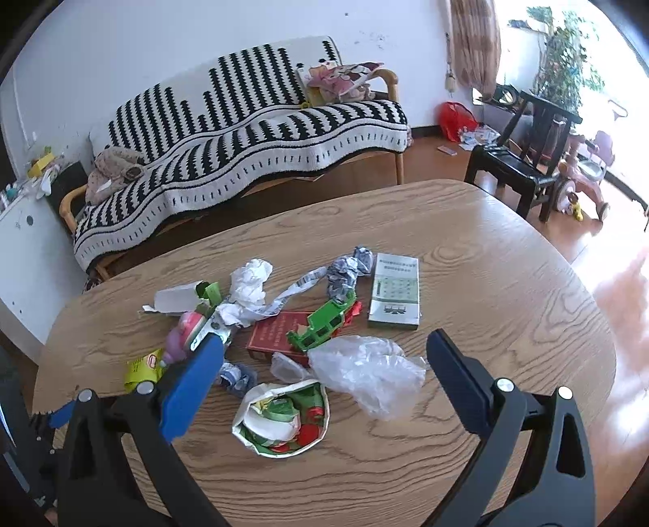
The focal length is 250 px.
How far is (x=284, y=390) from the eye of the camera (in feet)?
0.610

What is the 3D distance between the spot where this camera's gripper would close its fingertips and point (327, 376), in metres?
0.081

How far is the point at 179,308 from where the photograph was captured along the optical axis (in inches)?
11.30

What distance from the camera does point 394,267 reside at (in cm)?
31.1

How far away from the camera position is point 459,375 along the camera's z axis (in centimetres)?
7.6

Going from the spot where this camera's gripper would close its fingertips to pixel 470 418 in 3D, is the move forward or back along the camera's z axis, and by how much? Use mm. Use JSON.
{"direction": "back", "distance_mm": 66}

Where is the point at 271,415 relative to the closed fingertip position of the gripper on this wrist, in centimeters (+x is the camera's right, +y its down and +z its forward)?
(-4.5, 8.4, 4.3)

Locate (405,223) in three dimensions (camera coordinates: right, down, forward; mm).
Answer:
(129, -68, 385)

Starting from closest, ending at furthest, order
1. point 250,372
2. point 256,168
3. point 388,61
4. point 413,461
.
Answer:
point 413,461, point 250,372, point 256,168, point 388,61

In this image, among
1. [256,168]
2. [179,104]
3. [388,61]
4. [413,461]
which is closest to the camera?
[413,461]

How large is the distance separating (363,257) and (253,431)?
9.35 inches

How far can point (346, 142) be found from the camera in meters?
0.914

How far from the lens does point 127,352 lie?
0.286 m

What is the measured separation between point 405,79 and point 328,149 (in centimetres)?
130.8

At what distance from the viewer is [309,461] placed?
17.7 centimetres

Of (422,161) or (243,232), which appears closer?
(243,232)

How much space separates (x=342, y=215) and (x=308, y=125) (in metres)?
0.632

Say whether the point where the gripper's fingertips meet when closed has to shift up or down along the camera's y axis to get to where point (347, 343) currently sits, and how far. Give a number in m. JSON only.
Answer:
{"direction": "down", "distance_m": 0.028}

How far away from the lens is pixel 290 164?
0.893m

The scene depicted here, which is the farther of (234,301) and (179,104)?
(179,104)

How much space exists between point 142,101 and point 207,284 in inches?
56.91

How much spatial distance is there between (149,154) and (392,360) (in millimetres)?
1505

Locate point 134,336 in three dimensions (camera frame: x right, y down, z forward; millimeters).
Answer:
(-311, 115, 306)

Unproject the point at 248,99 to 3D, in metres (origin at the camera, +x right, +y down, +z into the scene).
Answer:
(-0.419, -0.910, 1.093)

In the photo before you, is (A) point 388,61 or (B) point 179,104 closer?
(B) point 179,104

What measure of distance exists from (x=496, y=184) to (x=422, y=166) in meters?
0.510

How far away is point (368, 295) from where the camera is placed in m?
0.303
